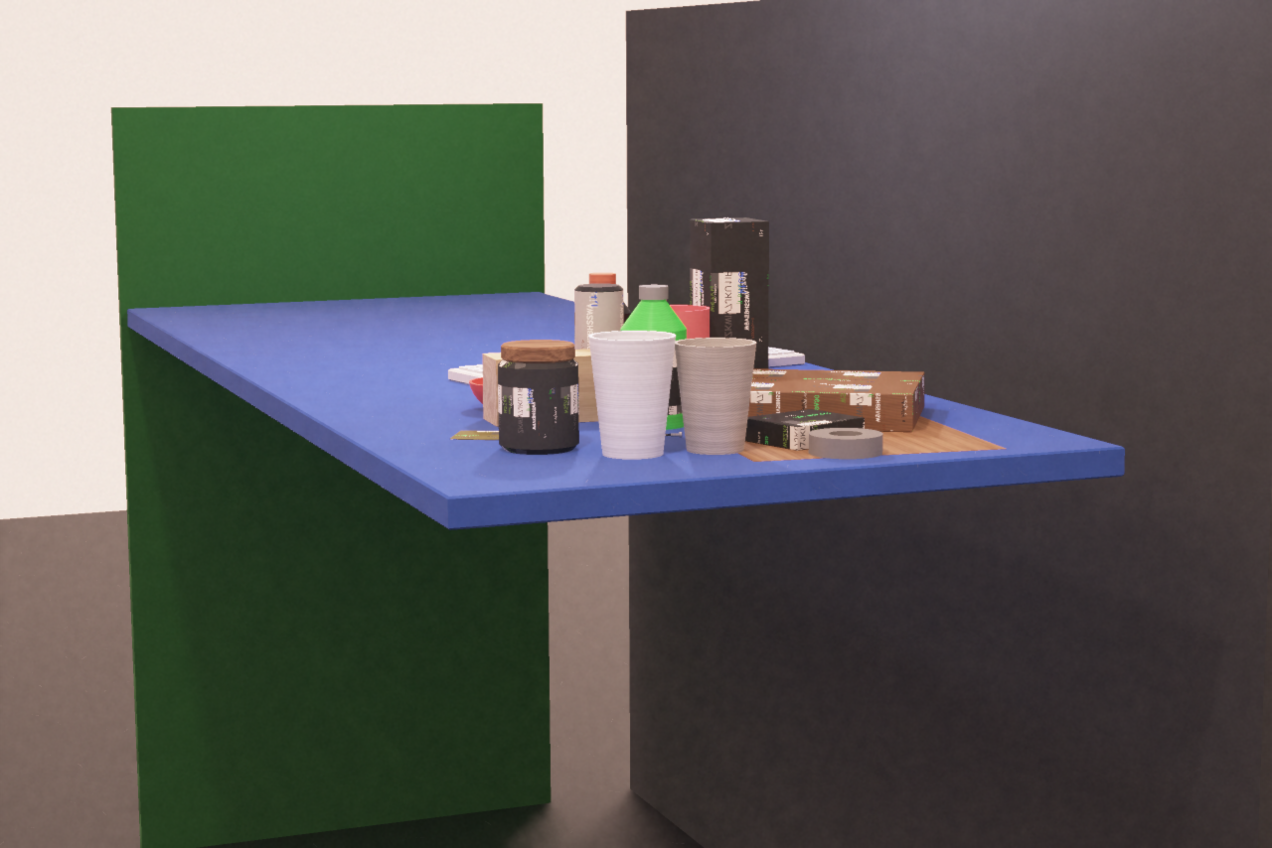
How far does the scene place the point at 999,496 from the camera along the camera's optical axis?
277.0cm

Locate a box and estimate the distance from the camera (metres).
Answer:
(795, 427), 2.193 metres

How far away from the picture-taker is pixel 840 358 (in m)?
3.153

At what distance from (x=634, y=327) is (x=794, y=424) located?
0.717ft

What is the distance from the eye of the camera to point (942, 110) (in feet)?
9.328

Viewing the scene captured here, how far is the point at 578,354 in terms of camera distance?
2383 mm

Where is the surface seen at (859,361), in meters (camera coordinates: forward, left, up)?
(3.100, -0.303, 0.084)

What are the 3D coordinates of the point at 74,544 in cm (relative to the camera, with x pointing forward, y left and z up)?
(617.4, 152.1, -32.7)

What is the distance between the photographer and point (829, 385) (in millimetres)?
2366

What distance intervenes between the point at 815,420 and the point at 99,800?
7.166 ft

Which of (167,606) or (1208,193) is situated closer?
(1208,193)

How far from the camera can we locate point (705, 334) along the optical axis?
2.472 m

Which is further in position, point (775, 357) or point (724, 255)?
point (775, 357)

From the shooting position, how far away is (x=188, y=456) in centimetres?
364.7

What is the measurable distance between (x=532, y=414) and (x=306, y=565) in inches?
64.99

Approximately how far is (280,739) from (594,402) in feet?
5.193

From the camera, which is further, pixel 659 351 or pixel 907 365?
pixel 907 365

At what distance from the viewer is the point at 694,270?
2558 millimetres
